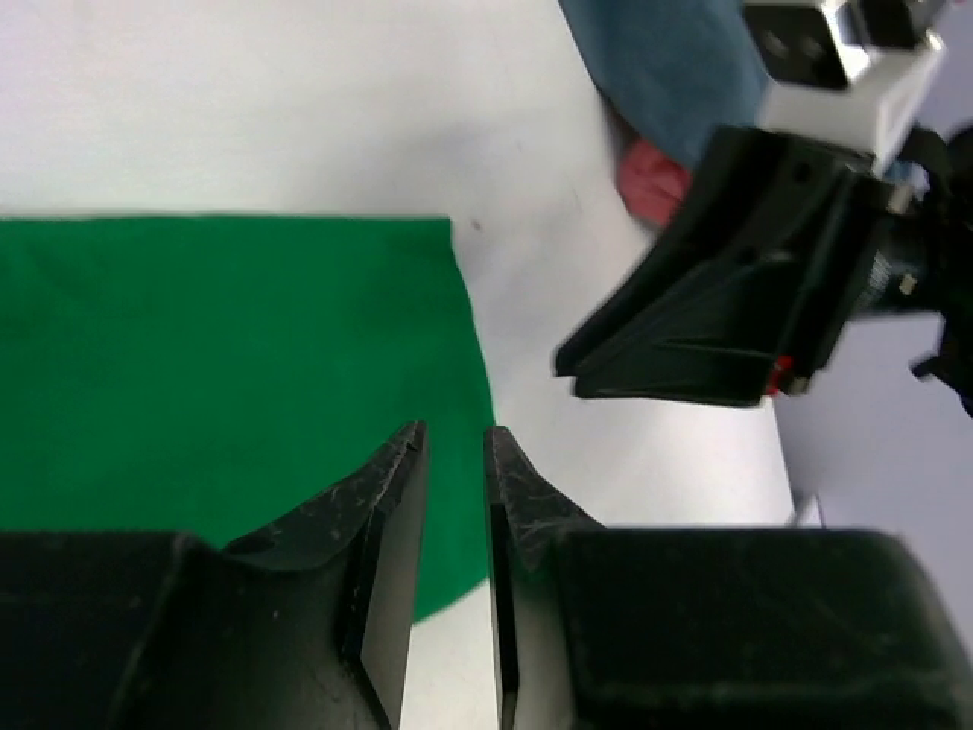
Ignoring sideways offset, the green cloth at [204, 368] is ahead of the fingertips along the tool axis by 7.6 centimeters.
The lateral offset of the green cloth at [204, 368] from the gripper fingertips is 10.8 centimeters to the left.
